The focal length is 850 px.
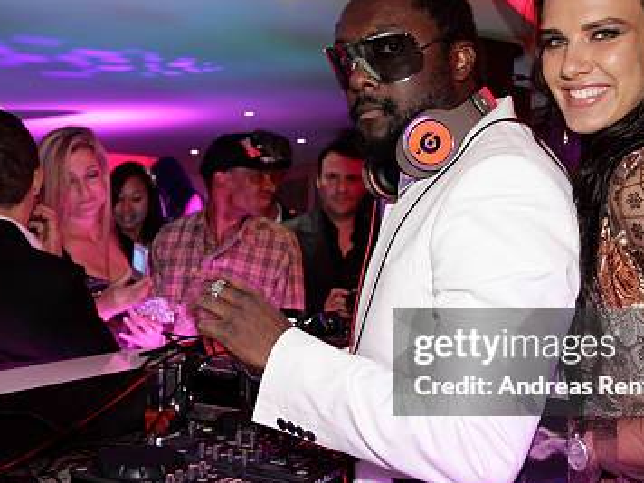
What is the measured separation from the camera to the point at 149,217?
5.91m

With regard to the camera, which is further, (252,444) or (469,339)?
(252,444)

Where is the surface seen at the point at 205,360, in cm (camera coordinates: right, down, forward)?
(-27, 27, 193)

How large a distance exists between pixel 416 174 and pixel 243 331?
1.26 feet

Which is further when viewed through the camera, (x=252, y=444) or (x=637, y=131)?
(x=252, y=444)

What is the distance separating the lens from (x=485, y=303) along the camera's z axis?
3.62 ft

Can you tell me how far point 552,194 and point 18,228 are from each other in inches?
65.7

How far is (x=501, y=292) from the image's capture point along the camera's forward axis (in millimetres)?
1100

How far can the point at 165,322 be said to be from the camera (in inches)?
100

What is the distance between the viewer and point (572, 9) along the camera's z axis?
1.46m

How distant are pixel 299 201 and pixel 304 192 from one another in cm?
42

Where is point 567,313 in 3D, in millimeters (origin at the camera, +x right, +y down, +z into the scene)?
(341, 101, 1197)

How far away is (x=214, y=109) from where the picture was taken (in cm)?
1095

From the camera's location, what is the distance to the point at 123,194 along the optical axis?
18.6ft

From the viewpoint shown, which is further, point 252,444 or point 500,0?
point 500,0

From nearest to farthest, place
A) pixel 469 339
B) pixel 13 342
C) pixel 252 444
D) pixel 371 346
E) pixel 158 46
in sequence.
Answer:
pixel 469 339, pixel 371 346, pixel 252 444, pixel 13 342, pixel 158 46

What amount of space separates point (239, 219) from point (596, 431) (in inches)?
115

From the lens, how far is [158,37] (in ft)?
23.3

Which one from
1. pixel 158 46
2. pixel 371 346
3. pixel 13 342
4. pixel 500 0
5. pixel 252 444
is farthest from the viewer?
pixel 158 46

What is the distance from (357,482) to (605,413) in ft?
1.39

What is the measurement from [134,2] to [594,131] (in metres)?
5.15

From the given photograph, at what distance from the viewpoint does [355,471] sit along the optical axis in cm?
147

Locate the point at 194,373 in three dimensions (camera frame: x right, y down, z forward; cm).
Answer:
(-29, 30, 194)
